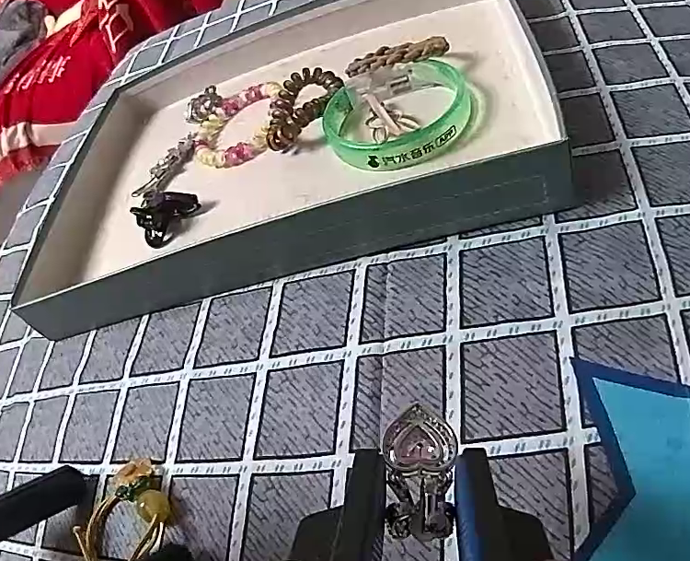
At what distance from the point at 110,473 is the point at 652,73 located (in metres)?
0.322

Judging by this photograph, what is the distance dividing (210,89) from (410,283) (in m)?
0.229

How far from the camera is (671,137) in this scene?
0.215 meters

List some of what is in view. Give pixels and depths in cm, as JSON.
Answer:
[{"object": "silver heart clip", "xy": [418, 466], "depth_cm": 12.2}]

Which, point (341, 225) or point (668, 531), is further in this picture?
point (341, 225)

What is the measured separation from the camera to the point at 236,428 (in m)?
0.214

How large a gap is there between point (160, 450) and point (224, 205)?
0.133 metres

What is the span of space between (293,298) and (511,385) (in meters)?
0.103

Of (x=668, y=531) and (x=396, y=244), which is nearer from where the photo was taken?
(x=668, y=531)

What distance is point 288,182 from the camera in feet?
0.938

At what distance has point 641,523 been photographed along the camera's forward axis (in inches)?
5.36

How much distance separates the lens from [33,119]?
3.494 feet

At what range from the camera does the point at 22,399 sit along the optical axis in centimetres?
28.7

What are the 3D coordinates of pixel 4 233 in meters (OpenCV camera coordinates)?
(-0.954, -0.147, 1.372)

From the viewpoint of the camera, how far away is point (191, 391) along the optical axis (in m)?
0.235

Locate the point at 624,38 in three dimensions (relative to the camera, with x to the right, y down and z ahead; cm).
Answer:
(15.1, -13.9, 26.9)

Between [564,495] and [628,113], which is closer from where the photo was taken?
[564,495]

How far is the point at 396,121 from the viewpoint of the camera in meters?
0.277
